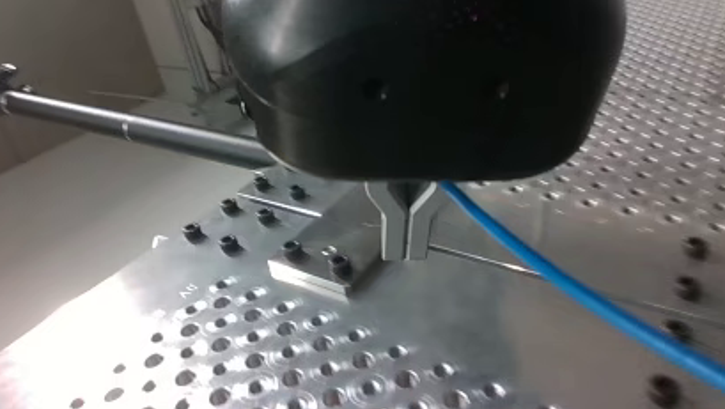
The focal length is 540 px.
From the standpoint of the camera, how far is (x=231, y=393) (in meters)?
0.207

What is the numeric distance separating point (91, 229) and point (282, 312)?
5.740 feet

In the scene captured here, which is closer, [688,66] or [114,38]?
[688,66]

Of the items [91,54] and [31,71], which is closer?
[31,71]

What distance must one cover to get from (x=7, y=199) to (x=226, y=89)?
90.9 cm

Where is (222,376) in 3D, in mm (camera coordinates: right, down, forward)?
(-56, 69, 215)

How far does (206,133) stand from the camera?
1.686 ft

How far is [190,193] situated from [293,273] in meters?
1.733

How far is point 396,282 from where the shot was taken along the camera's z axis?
0.827 ft

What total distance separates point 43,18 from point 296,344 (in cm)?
250.2

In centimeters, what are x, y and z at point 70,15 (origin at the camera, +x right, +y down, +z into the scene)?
(-123.1, -79.8, 230.9)

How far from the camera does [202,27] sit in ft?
6.896

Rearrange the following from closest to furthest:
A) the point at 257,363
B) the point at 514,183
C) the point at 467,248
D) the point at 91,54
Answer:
the point at 257,363 → the point at 467,248 → the point at 514,183 → the point at 91,54

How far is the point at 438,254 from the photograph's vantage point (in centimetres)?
26.7

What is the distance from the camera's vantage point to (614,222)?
273 millimetres

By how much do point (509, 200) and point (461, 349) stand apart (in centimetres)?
11.5

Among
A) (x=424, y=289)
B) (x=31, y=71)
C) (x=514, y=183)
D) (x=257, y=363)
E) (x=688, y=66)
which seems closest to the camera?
(x=257, y=363)

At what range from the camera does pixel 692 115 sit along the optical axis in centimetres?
36.4

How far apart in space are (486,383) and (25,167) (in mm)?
2543

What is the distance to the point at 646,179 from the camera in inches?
11.94

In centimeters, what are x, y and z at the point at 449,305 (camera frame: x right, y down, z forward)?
(3.8, 4.4, 23.4)

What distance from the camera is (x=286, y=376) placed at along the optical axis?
8.31 inches

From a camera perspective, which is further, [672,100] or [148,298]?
[672,100]
